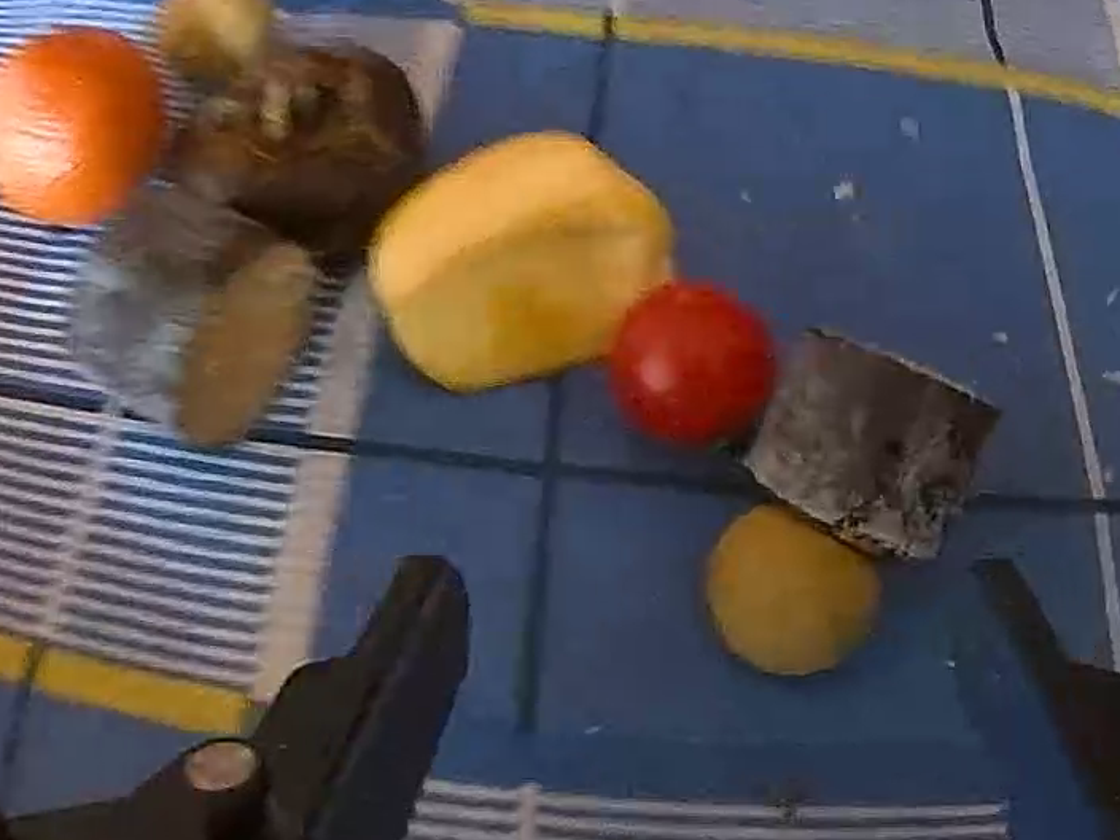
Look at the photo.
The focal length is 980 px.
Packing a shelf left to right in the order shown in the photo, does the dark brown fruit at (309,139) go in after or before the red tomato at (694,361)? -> before
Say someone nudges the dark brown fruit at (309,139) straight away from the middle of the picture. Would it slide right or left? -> left
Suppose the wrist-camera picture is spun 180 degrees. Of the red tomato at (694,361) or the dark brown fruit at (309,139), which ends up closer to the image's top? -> the red tomato
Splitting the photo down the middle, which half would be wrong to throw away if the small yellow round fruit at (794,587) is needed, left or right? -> right
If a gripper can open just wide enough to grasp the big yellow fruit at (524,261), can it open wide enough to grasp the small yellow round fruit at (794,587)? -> yes
